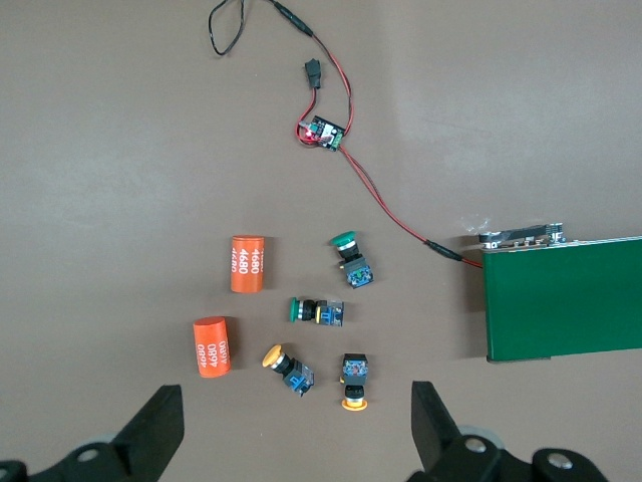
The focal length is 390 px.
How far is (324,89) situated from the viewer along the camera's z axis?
56.0cm

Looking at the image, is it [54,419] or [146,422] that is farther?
[54,419]

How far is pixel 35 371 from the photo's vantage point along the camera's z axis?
24.61 inches

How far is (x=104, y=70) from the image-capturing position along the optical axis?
56.7cm

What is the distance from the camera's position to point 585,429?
60.5 cm

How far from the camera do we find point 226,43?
1.827 ft

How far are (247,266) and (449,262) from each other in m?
0.30

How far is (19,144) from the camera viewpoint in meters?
0.58

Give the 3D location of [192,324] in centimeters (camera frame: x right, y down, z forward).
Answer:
(-20.8, 12.5, 61.0)

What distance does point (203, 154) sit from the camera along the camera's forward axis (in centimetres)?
57.7

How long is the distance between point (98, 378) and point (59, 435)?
123 millimetres

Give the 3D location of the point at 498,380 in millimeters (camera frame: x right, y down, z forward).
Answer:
(270, 209, 601)

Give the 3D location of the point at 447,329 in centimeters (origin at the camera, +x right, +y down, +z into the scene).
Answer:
(18.9, 12.9, 59.5)

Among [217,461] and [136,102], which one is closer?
[136,102]

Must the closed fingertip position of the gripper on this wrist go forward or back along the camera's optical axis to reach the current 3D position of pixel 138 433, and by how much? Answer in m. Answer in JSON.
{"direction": "back", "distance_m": 0.049}

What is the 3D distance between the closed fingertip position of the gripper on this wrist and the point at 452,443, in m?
0.07

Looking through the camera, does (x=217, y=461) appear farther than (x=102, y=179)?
Yes

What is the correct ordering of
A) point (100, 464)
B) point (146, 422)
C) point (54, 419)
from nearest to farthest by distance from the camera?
point (100, 464)
point (146, 422)
point (54, 419)

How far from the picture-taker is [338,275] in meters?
0.59

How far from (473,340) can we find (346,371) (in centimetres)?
20.2

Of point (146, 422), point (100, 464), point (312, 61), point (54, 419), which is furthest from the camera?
point (54, 419)

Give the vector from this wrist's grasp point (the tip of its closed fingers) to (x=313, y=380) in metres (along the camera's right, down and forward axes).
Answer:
(-0.006, 0.143, 0.430)

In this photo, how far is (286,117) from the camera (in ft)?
1.86

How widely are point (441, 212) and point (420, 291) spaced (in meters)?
0.12

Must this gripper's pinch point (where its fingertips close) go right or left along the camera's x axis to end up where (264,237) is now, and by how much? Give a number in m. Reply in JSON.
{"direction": "left", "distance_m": 0.080}

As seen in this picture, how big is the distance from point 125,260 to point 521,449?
2.264 ft

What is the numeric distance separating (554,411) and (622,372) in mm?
118
